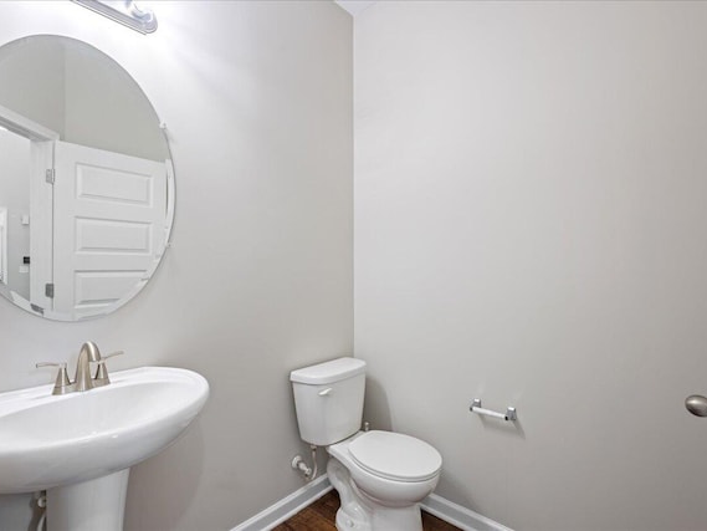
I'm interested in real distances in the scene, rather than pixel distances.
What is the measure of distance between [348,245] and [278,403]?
2.92ft

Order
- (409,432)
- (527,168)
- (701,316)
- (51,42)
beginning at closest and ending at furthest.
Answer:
1. (51,42)
2. (701,316)
3. (527,168)
4. (409,432)

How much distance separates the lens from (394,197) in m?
1.98

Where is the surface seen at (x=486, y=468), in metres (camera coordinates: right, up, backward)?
(0.57, -0.88, -1.68)

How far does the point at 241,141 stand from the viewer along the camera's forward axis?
1579 mm

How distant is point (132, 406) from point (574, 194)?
170cm

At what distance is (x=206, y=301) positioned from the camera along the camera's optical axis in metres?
1.45

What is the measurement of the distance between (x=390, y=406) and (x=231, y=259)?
3.66 ft

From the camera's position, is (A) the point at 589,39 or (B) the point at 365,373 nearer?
(A) the point at 589,39

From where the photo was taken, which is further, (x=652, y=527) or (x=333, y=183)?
(x=333, y=183)

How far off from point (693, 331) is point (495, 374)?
2.21ft

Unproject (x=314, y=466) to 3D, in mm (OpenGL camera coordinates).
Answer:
(-189, -968, -1827)

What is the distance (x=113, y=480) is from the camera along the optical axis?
99 cm

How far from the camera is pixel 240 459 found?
5.10ft

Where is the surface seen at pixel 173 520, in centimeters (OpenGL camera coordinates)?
(-65, -91, -134)

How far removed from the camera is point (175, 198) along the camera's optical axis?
136 centimetres

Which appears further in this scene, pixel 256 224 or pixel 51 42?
pixel 256 224

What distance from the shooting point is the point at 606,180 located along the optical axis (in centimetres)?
143

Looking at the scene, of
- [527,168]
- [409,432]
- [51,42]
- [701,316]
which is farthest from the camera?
[409,432]

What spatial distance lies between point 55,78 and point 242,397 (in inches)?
50.2

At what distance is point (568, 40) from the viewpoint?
1500mm

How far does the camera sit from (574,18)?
58.6 inches

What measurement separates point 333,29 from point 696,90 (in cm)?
158
